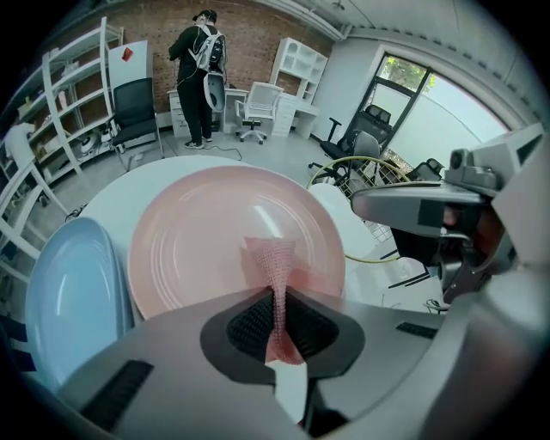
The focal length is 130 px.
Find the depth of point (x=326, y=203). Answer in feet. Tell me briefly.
The depth is 1.9 feet.
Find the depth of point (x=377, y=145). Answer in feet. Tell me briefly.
The depth is 2.6 feet.
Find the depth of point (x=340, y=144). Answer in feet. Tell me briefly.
The depth is 4.9 feet.
